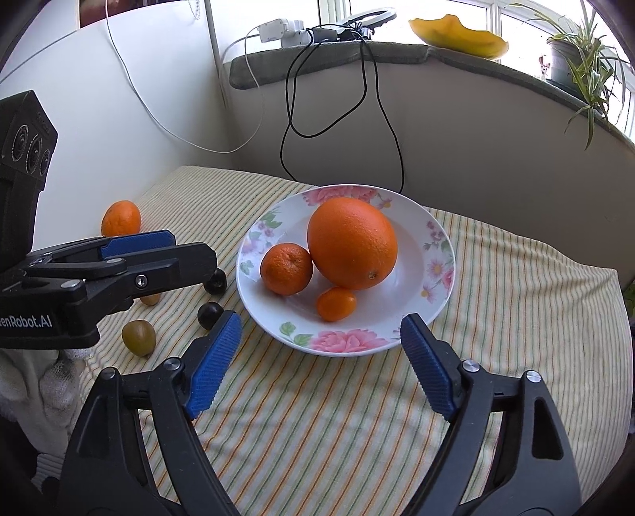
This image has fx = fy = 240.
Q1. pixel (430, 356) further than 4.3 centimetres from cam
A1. Yes.

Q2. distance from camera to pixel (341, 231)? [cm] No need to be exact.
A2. 16

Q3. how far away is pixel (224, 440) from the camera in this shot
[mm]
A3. 120

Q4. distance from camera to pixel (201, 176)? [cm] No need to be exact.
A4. 39

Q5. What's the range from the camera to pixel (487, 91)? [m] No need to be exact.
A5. 0.25

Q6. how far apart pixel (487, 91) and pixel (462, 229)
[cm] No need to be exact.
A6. 25

